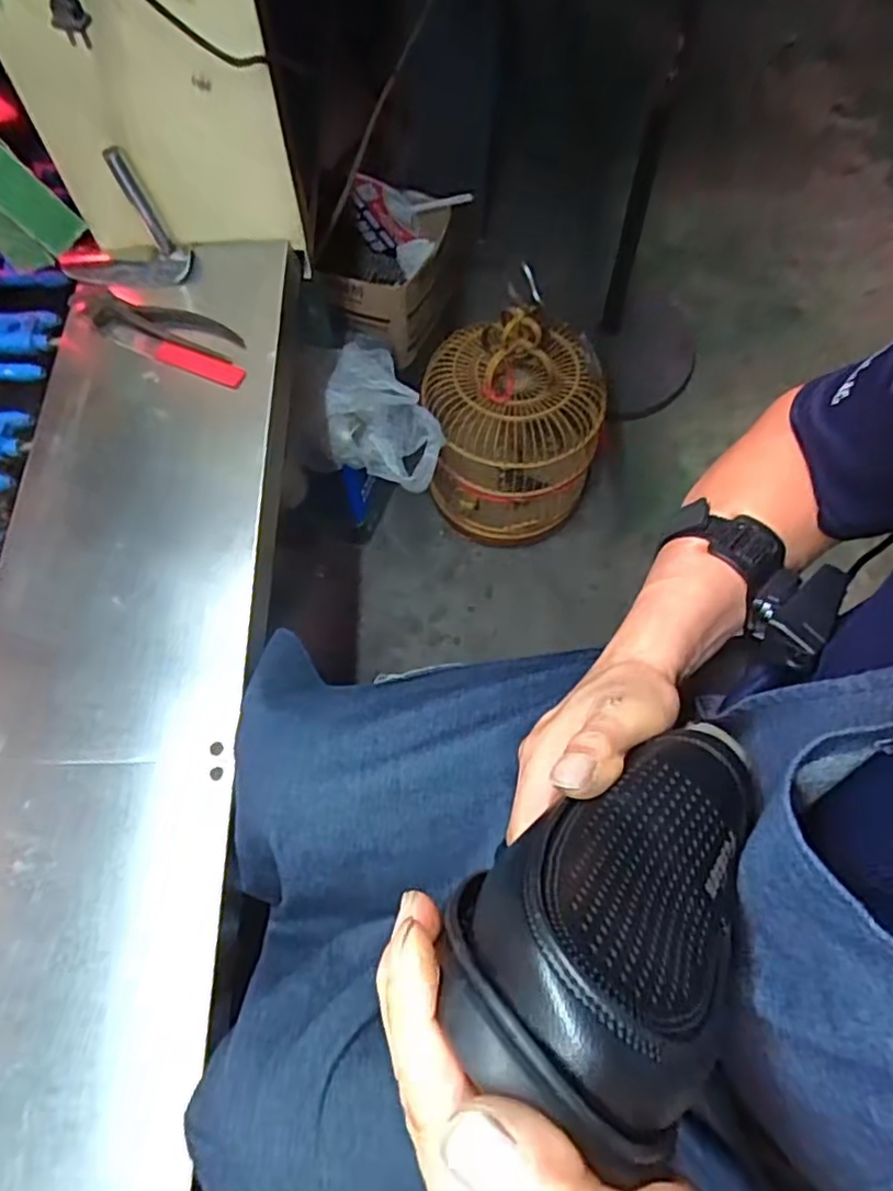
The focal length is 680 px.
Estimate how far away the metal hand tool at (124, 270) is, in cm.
70.6
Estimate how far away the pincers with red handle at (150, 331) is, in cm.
70.1
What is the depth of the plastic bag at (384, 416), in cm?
103.5
